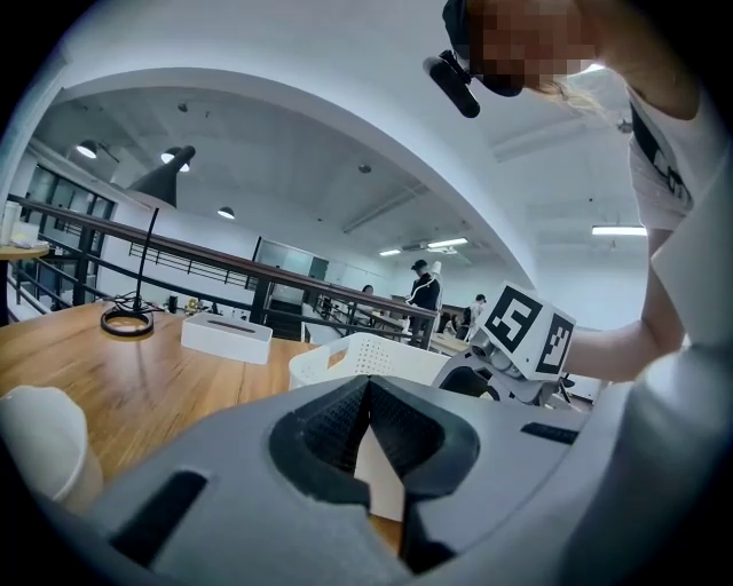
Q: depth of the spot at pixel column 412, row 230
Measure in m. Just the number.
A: 4.605
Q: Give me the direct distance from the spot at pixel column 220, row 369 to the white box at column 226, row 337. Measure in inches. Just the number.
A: 3.0
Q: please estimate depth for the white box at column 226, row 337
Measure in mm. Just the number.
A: 316
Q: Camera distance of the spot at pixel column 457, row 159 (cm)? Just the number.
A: 141.7
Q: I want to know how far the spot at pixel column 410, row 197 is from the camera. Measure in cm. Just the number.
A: 324.6
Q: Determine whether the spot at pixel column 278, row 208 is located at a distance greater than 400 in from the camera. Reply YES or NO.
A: NO.
